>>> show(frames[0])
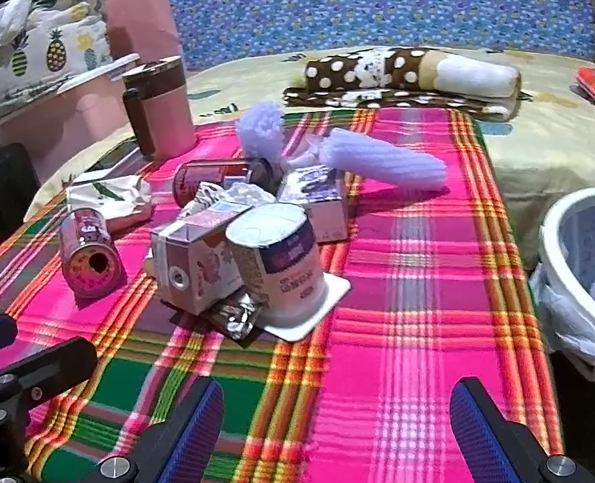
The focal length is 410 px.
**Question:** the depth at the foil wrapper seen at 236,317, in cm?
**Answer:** 25.0 cm

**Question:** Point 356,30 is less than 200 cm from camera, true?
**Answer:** Yes

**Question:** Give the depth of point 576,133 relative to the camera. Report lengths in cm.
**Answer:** 62.7 cm

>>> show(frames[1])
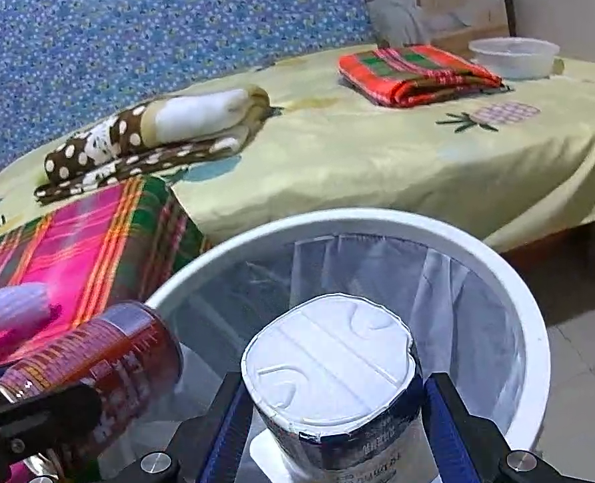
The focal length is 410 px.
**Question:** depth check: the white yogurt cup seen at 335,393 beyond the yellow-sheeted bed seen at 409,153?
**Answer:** No

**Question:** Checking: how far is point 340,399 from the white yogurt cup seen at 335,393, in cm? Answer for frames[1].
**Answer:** 0.2 cm

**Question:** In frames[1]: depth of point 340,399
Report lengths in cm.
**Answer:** 9.6 cm

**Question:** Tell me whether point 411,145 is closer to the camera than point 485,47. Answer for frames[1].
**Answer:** Yes

